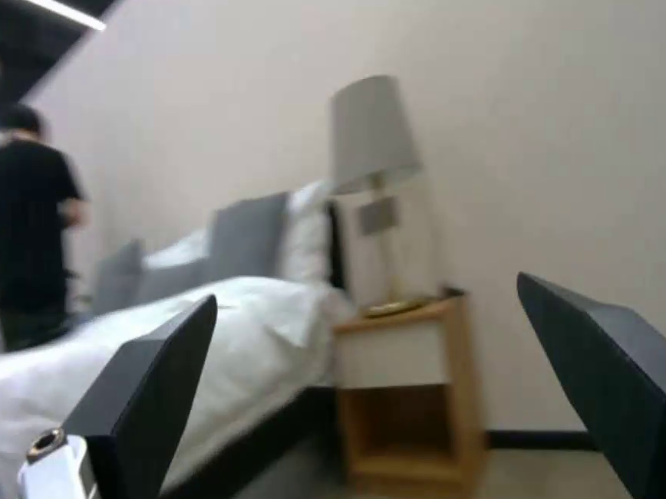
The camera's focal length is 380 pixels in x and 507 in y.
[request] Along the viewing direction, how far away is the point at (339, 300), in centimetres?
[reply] Roughly 153.9 centimetres.
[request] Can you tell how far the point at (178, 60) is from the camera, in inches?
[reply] About 82.8 inches.
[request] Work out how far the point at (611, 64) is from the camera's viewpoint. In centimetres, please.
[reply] The camera is 112.7 centimetres from the point at (611, 64).
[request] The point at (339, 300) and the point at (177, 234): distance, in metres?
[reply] 1.178 metres
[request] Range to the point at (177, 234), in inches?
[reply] It's about 87.5 inches away.
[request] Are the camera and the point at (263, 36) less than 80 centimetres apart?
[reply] No.
